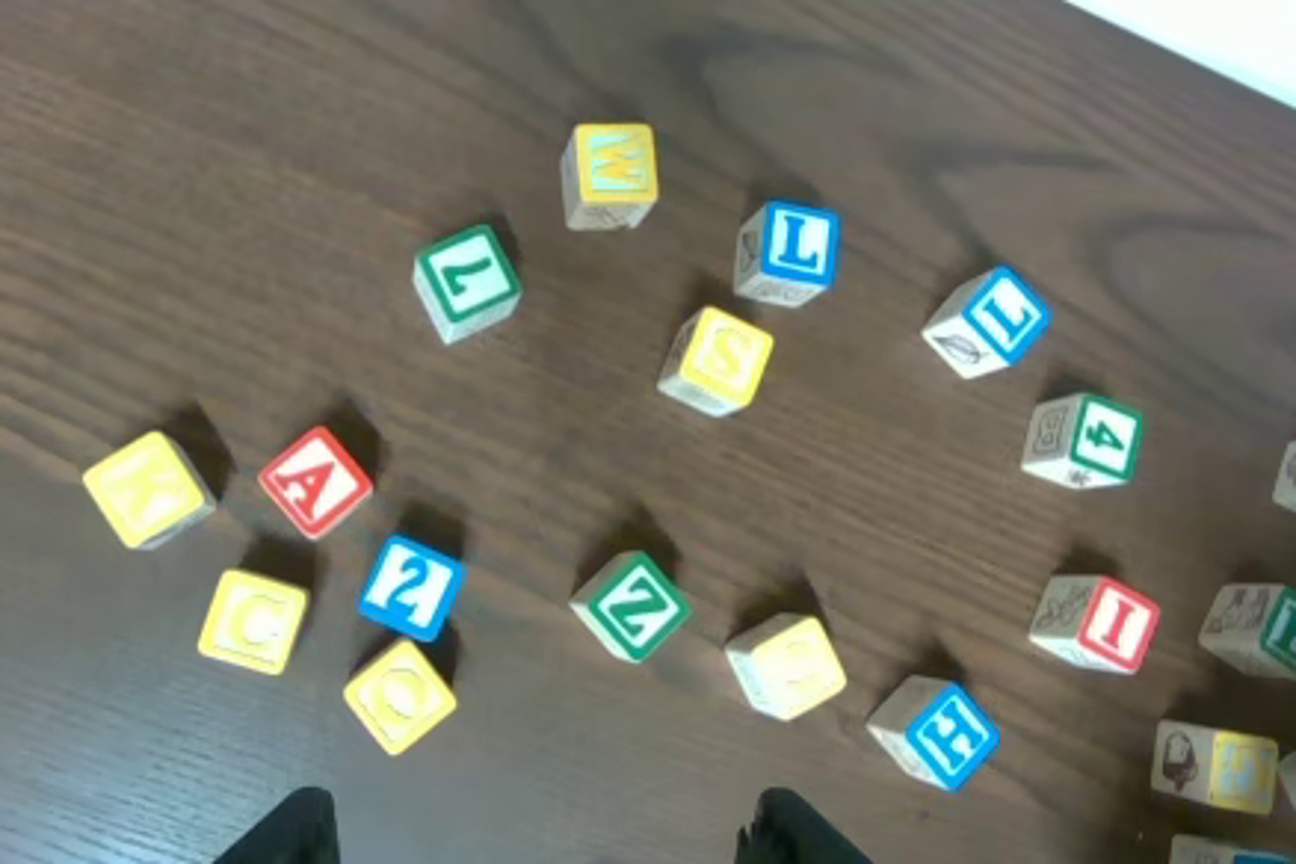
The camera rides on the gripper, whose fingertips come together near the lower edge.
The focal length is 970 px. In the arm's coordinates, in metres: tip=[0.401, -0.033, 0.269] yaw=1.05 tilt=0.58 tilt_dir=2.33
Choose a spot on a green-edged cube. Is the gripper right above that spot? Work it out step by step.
Green-edged cube: pixel (463, 270)
Going straight down, the gripper lands at: (398, 668)
Error right in the image ≈ 0.020 m
Error up in the image ≈ 0.143 m
Image right, in the arm's axes = (cos(yaw), sin(yaw)) = (cos(1.05), sin(1.05)) = (0.498, 0.867)
Image up, in the arm's axes = (-sin(yaw), cos(yaw)) = (-0.867, 0.498)
Move = error right * image right + error up * image up = 0.020 * (0.498, 0.867) + 0.143 * (-0.867, 0.498) = (-0.114, 0.089) m
New position = tip + move = (0.401, -0.033) + (-0.114, 0.089) = (0.287, 0.056) m
Length of the move = sqrt((-0.114)^2 + 0.089^2) = 0.145 m
Lined up (within 0.02 m)? 0.145 >= 0.02, so no
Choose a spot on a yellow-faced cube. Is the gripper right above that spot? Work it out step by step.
Yellow-faced cube: pixel (149, 489)
Going straight down, the gripper lands at: (398, 668)
Error right in the image ≈ -0.086 m
Error up in the image ≈ 0.060 m
Image right, in the arm's axes = (cos(yaw), sin(yaw)) = (cos(1.05), sin(1.05)) = (0.498, 0.867)
Image up, in the arm's axes = (-sin(yaw), cos(yaw)) = (-0.867, 0.498)
Move = error right * image right + error up * image up = -0.086 * (0.498, 0.867) + 0.060 * (-0.867, 0.498) = (-0.095, -0.045) m
New position = tip + move = (0.401, -0.033) + (-0.095, -0.045) = (0.306, -0.078) m
Length of the move = sqrt((-0.095)^2 + (-0.045)^2) = 0.105 m
Lined up (within 0.02 m)? 0.105 >= 0.02, so no
